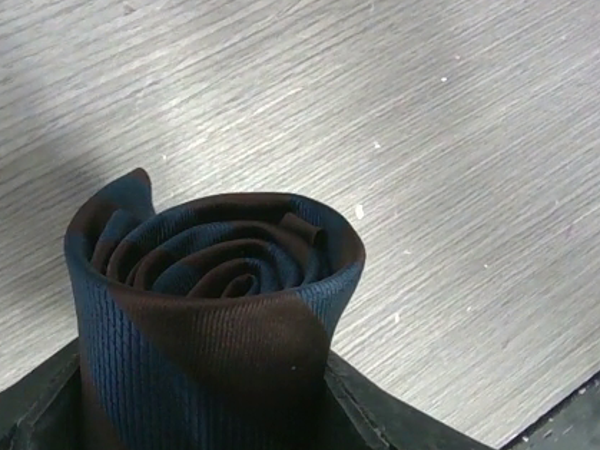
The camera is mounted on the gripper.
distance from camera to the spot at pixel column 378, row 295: 30.2 cm
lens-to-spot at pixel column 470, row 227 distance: 32.6 cm
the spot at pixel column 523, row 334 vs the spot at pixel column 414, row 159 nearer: the spot at pixel column 414, row 159
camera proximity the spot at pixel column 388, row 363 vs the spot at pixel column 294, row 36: the spot at pixel column 294, row 36
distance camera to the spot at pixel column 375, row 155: 28.2 cm
